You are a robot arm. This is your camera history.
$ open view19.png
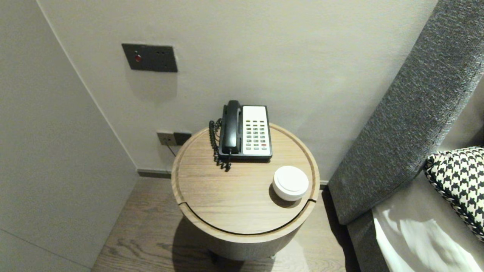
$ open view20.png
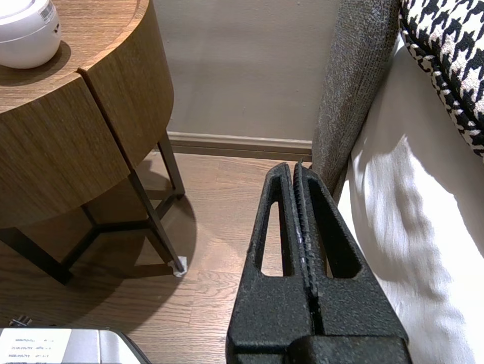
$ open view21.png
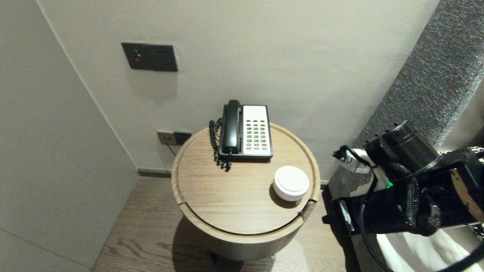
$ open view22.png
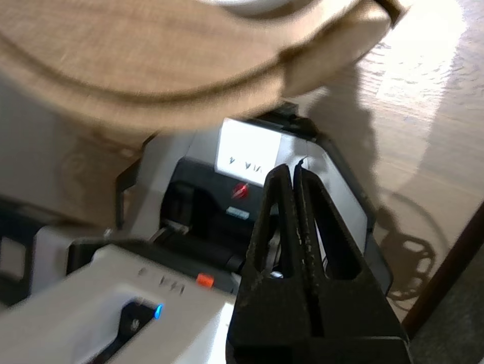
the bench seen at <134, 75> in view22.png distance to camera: 211 mm
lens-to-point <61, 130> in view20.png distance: 330 mm
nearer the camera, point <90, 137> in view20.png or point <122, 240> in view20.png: point <90, 137> in view20.png
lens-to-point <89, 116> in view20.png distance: 344 mm
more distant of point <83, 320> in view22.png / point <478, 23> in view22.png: point <478, 23> in view22.png
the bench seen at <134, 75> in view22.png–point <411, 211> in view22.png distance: 713 mm
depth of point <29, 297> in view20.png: 759 mm
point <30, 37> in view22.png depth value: 231 mm
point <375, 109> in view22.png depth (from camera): 681 mm
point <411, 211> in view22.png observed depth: 736 mm
